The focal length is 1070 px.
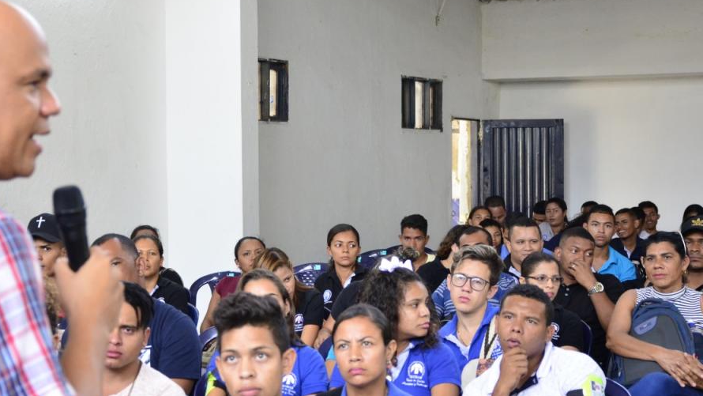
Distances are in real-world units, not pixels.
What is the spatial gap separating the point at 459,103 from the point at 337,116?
2864 mm

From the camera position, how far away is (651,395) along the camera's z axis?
12.5ft

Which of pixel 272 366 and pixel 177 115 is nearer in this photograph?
pixel 272 366

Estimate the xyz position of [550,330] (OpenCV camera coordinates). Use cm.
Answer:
(63, 42, 341)

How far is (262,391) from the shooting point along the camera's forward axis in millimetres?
2380

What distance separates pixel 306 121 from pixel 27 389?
297 inches

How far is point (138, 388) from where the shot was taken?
2942mm

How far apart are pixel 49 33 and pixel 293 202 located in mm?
2951

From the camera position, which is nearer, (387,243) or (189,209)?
(189,209)

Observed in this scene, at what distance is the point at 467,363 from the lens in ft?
13.1

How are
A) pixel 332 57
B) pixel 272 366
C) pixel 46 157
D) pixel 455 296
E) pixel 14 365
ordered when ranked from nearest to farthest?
pixel 14 365, pixel 272 366, pixel 455 296, pixel 46 157, pixel 332 57

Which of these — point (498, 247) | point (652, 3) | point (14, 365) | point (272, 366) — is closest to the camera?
point (14, 365)

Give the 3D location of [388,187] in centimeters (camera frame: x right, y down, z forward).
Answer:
(34, -10, 1004)

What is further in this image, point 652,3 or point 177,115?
point 652,3

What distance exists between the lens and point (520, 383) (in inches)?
130

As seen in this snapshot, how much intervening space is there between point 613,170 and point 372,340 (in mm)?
9889

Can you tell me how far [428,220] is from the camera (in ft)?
36.4

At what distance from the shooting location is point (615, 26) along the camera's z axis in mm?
11640

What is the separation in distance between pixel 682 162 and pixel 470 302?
8.46m

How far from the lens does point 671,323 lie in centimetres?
410

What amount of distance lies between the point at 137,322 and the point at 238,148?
13.1ft

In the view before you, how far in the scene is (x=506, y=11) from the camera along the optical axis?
1203 centimetres

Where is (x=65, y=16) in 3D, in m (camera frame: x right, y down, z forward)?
(-1.63, -1.04, 6.03)
